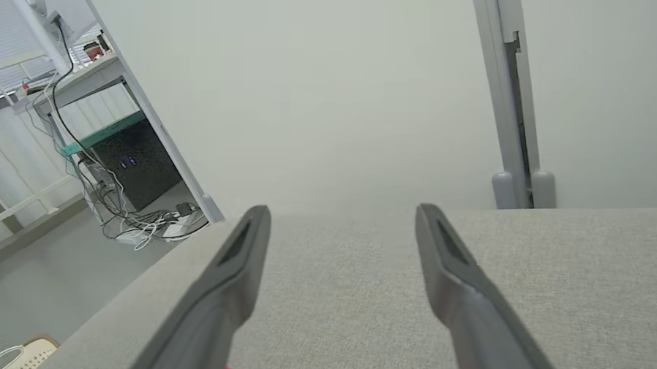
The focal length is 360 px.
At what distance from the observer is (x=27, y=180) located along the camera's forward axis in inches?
99.65

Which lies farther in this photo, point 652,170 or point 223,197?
point 223,197

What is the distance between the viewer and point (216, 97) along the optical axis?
988mm

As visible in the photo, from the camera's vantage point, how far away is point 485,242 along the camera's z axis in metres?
0.38

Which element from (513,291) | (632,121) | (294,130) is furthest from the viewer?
(294,130)

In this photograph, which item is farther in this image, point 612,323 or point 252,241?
point 612,323

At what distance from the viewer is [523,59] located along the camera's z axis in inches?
23.27

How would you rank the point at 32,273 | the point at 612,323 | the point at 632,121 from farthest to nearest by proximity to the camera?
the point at 32,273, the point at 632,121, the point at 612,323

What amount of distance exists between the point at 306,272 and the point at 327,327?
10.0 cm

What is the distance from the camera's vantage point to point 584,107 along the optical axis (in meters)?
0.58

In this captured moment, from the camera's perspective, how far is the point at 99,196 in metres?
2.06

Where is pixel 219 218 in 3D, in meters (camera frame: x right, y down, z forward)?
(-0.389, 0.118, 1.286)

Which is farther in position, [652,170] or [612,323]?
[652,170]

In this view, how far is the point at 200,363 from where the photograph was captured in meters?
0.07

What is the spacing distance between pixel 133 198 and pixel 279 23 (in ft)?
5.41

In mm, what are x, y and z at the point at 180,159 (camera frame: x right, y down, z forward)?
(-499, -85, 1221)

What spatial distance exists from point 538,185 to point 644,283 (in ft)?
1.47

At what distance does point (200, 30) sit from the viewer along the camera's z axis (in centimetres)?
88.9

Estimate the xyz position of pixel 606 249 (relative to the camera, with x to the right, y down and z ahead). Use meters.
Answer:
(0.248, 0.058, 0.312)

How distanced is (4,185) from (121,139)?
3.861 feet

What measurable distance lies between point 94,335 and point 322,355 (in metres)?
0.38

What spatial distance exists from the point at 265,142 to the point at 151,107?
1.431 ft

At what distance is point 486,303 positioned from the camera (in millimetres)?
76
